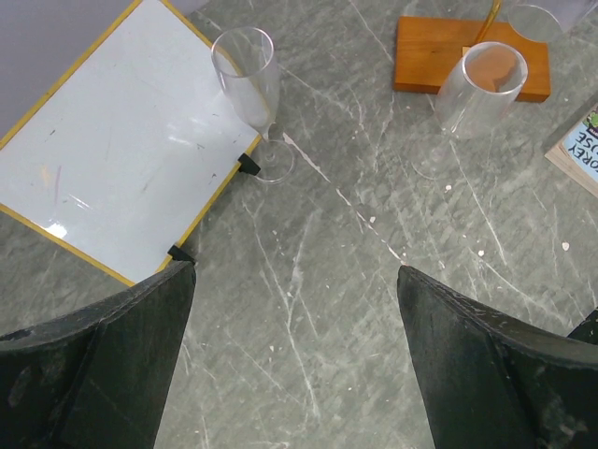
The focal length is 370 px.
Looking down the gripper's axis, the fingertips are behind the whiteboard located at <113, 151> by 25.0 centimetres.
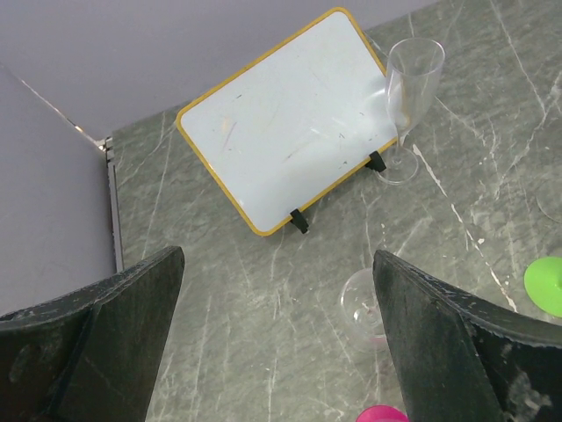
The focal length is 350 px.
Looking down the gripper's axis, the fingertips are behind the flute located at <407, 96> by 25.0 centimetres.
